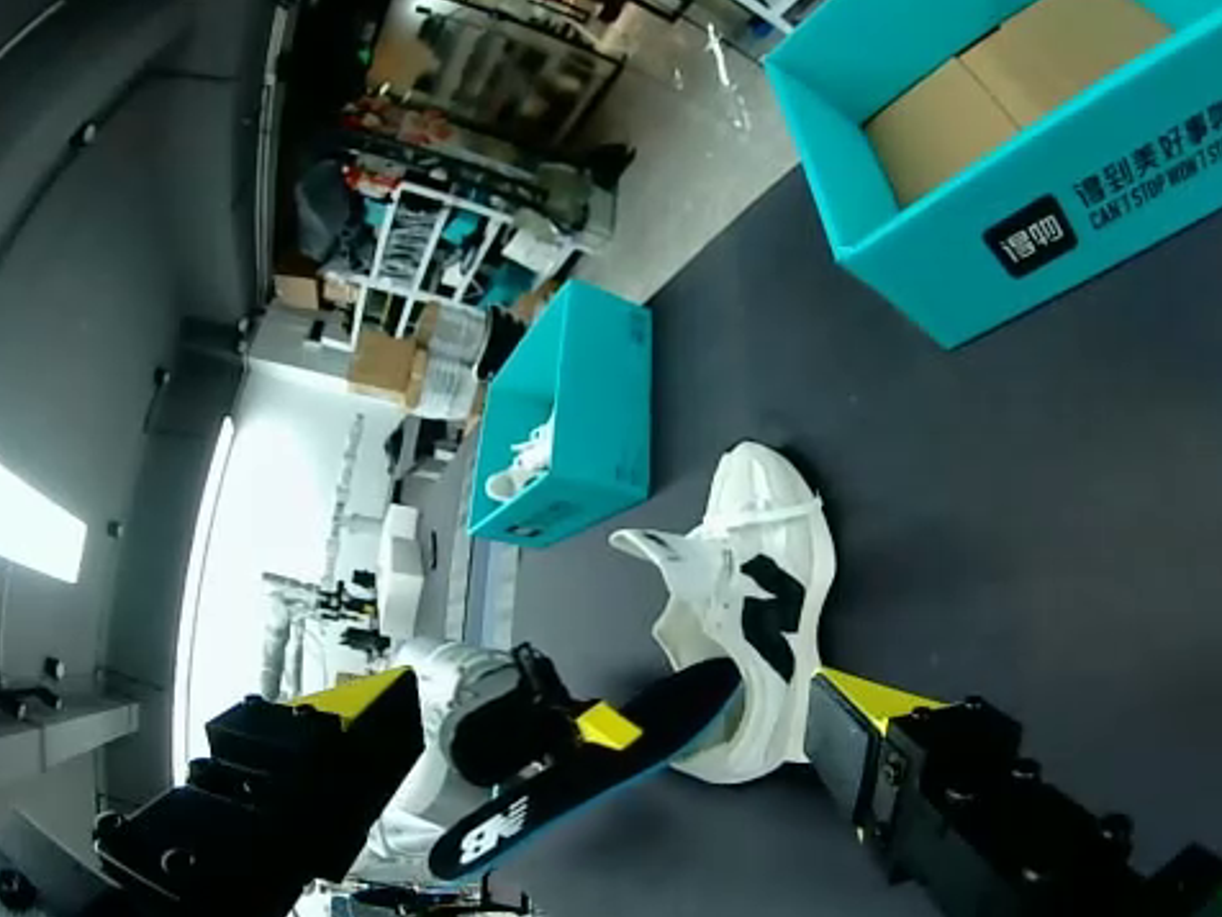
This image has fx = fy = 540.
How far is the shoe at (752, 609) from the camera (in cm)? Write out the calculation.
Actual span ≈ 14.0 cm
Edge pixels: (656, 636), (827, 589)
Apparent span = √((827 − 656)² + (636 − 589)²) = 177 px
Distance from the camera = focal length × actual span / apparent span = 540 × 14.0 / 177 = 42.7 cm
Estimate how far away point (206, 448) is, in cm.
397.3
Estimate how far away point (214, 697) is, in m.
3.472
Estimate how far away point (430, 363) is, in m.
2.888
